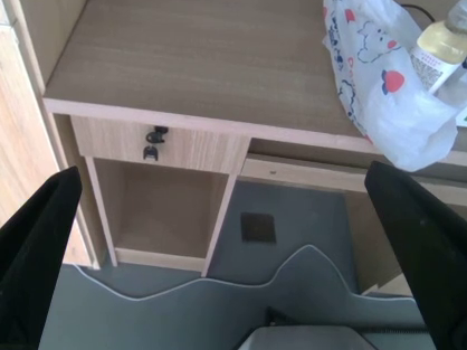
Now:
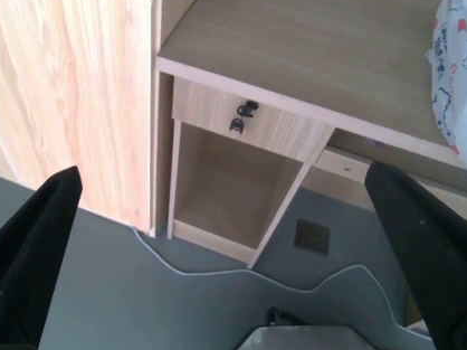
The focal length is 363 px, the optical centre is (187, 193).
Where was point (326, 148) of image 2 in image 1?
[247, 156]
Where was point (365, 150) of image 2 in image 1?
[284, 150]
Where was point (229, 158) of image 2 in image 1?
[159, 168]
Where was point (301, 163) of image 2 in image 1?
[227, 175]
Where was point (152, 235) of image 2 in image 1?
[96, 267]
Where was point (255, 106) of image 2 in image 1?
[164, 131]
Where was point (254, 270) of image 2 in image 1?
[208, 276]
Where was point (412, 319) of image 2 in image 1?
[366, 285]
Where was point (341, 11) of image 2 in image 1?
[234, 8]
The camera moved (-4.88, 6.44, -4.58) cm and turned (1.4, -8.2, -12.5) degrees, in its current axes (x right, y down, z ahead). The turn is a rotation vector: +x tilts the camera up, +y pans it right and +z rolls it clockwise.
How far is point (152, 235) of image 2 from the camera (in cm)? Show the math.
In image 1: (96, 267)
Lens distortion: small
Corrected for the turn = (96, 267) rotated by (-1.4, 8.2, 12.5) degrees = (135, 259)
Shift in y = 259 − 235 = 24 px
Pixels from centre = 259 − 193 = 66 px
Depth = (focal length × move down − pixels from centre × move ahead) / shift = (363 × 6.44 − 66 × (-4.58)) / 24 = (2337.72 − (-302.28)) / 24 = 2640 / 24 = 110.0 cm
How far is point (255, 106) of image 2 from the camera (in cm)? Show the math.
In image 1: (164, 131)
Lens distortion: small
Corrected for the turn = (164, 131) rotated by (-1.4, 8.2, 12.5) degrees = (229, 142)
Shift in y = 142 − 106 = 36 px
Pixels from centre = 142 − 193 = -51 px
Depth = (focal length × move down − pixels from centre × move ahead) / shift = (363 × 6.44 − (-51) × (-4.58)) / 36 = (2337.72 − 233.58) / 36 = 2104.14 / 36 = 58.4 cm
